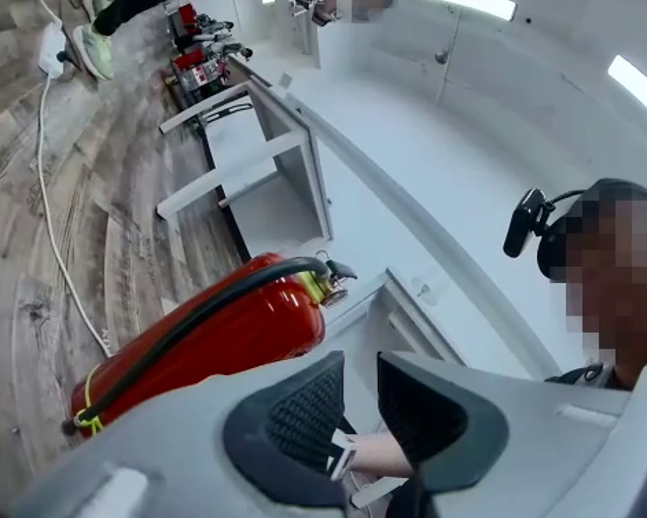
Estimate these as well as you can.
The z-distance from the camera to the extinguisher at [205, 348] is 7 in.
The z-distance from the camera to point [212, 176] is 30 in.
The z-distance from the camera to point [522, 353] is 40 in.
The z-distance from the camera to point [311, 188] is 43 in.
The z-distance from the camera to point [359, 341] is 51 in.
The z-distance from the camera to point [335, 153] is 82 in.
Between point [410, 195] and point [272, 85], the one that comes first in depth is point [410, 195].
